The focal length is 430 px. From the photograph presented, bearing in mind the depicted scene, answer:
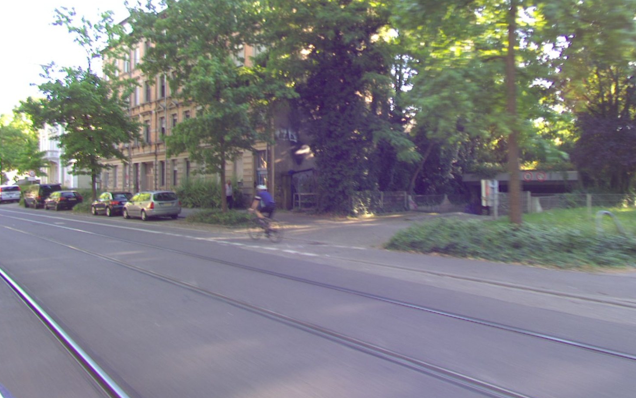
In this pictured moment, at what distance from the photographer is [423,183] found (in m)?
27.7

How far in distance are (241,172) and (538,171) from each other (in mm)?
18948

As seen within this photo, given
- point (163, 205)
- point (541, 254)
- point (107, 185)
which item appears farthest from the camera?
point (107, 185)

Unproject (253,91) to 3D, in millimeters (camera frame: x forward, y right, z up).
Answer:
(17002, -2490, 4100)

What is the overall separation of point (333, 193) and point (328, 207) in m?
1.02

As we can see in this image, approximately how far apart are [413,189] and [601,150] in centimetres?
1051

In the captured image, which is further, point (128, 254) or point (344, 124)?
point (344, 124)

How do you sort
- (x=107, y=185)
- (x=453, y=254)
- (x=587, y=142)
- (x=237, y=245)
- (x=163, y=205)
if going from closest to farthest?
1. (x=453, y=254)
2. (x=237, y=245)
3. (x=163, y=205)
4. (x=587, y=142)
5. (x=107, y=185)

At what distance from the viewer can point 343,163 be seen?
20988 millimetres

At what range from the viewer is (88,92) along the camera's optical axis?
27375mm

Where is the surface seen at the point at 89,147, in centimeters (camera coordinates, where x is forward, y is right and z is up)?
(2853, -1454, 320)

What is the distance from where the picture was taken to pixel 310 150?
22548 mm

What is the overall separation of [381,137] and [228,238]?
8.12 metres

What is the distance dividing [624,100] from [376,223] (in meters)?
16.3

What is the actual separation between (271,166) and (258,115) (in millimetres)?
4342

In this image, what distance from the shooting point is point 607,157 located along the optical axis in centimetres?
2202

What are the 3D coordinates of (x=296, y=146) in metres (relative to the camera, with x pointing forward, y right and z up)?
(27.09, -1.33, 3.16)

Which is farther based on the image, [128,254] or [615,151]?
[615,151]

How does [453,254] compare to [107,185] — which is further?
[107,185]

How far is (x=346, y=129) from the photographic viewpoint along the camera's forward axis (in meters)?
20.2

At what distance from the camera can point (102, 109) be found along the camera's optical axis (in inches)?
1115

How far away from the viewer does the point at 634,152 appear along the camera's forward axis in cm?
2149

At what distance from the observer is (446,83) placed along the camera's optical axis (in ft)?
31.5
